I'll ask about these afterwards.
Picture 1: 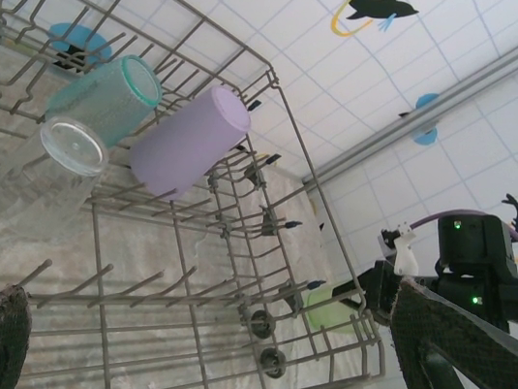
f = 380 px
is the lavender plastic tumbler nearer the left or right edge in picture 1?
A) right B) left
B
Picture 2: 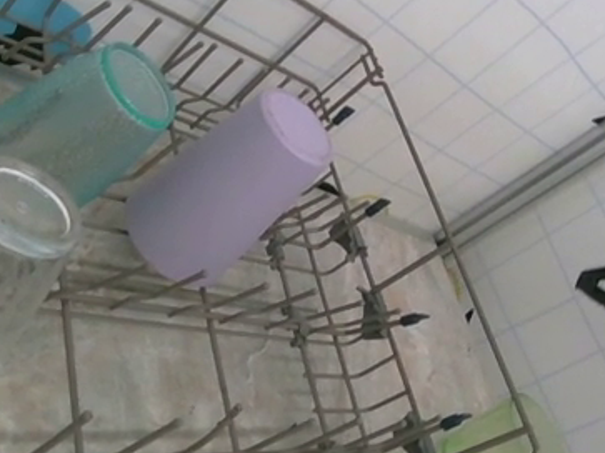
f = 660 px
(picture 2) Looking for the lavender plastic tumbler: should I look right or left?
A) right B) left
B
